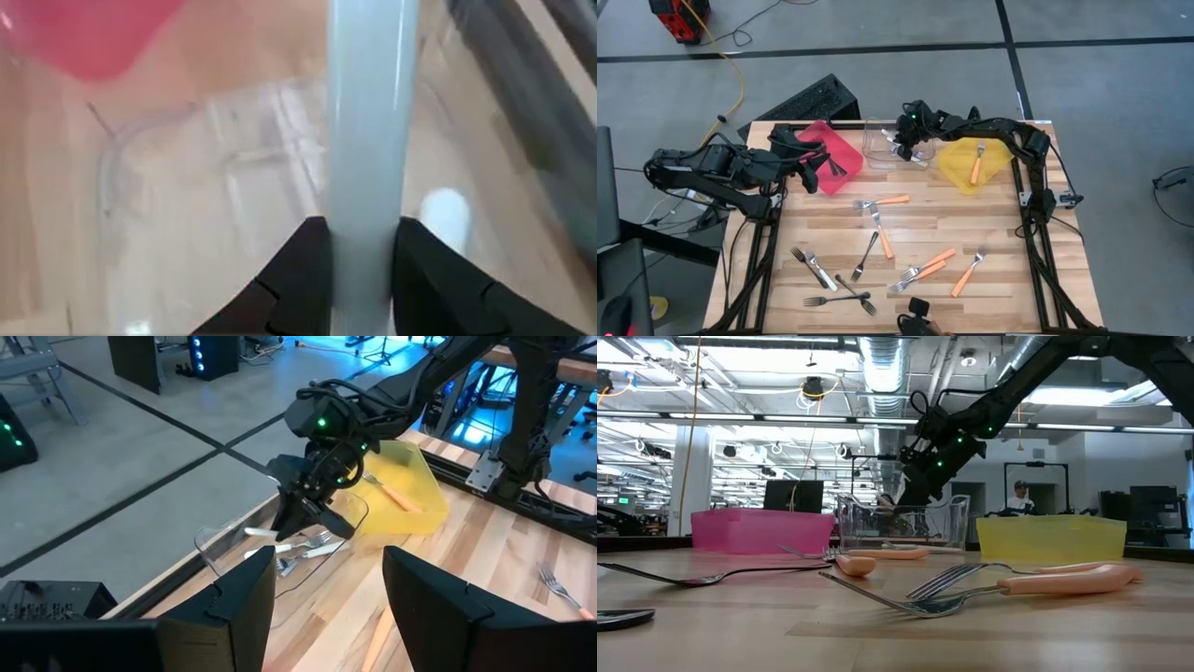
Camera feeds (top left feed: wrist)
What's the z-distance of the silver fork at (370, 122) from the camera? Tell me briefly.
0.094 meters.
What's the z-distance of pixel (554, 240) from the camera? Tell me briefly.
0.183 meters.
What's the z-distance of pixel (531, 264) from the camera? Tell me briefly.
0.180 meters.
